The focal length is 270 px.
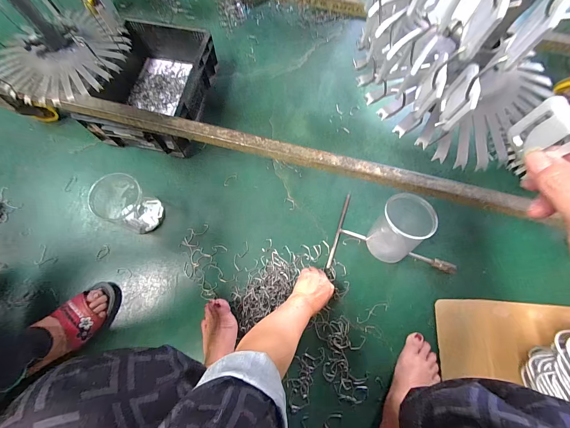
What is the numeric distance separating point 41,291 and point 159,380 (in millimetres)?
553

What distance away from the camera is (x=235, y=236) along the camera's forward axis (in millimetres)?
646

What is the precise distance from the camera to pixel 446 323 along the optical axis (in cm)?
59.0

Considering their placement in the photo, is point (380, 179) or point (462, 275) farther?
point (462, 275)

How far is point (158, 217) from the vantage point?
0.65 meters

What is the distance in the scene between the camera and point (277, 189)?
2.249 feet

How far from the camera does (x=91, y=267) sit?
2.048 ft

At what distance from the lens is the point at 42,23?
395 millimetres

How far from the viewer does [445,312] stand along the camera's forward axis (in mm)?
594

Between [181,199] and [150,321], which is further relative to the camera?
[181,199]

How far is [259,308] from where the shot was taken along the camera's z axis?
57.8 cm

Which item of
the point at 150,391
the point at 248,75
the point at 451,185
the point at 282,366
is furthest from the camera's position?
the point at 248,75

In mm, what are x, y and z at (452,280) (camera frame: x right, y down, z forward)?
(387, 155, 614)

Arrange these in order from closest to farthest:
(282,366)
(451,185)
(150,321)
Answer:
(282,366) < (451,185) < (150,321)

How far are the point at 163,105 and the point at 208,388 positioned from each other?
75.6 cm

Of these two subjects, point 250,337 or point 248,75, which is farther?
point 248,75

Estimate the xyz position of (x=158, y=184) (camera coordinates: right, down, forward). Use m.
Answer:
(-0.323, -0.074, 0.676)

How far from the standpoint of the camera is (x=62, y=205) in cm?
65.6

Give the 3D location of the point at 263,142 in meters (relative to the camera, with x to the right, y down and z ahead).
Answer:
(-0.045, -0.147, 0.549)

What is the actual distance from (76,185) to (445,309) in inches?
36.93

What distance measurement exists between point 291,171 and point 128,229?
0.42 meters

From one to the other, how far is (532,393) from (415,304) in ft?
1.21

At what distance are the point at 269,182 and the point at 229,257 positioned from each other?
21.6 cm
